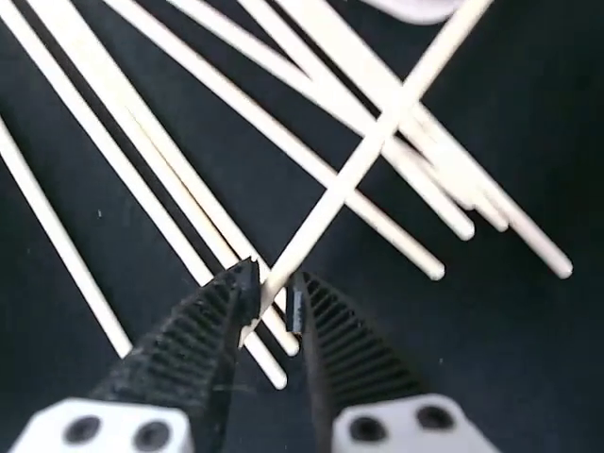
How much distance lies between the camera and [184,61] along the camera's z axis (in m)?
0.150

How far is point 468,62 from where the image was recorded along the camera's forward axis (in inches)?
5.91

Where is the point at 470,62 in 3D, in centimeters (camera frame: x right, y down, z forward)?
(6.1, -5.5, 15.0)

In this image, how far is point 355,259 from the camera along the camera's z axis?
168 millimetres

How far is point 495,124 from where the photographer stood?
0.509 ft

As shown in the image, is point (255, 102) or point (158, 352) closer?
point (158, 352)

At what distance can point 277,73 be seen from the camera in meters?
0.150

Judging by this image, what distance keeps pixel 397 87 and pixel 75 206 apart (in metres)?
0.126

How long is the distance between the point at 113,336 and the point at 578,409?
0.650ft

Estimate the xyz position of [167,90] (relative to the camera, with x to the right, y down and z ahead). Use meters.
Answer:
(-0.046, -0.046, 0.153)

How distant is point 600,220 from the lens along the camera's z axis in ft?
0.534

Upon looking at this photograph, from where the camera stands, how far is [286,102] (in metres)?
0.154

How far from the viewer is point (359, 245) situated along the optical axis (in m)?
0.166

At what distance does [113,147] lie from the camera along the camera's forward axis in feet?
0.515

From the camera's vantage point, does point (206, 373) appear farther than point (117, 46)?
No

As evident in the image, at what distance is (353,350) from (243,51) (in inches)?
4.24

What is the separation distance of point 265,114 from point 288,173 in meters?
0.023

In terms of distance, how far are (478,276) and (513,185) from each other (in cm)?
3.8

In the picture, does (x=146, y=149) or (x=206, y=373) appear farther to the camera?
(x=146, y=149)

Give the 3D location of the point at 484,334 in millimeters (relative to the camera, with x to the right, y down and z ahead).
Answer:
(76, 46, 175)

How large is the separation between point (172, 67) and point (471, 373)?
0.168m
